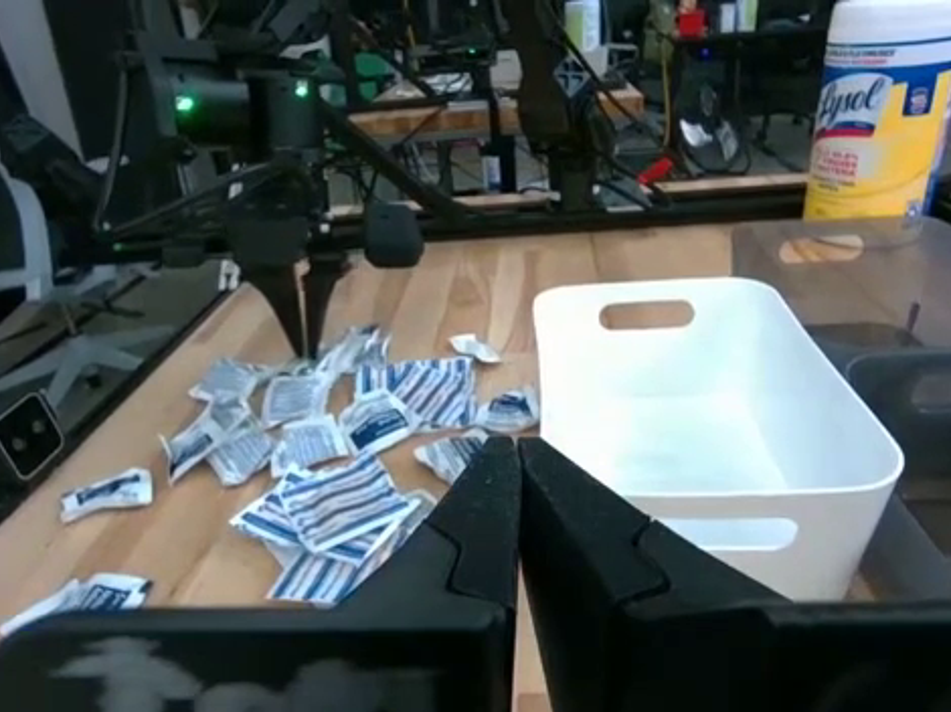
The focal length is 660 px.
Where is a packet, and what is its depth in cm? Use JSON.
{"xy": [126, 492], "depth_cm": 39.1}
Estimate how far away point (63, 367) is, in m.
2.330
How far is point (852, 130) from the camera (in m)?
0.587
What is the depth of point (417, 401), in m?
0.451
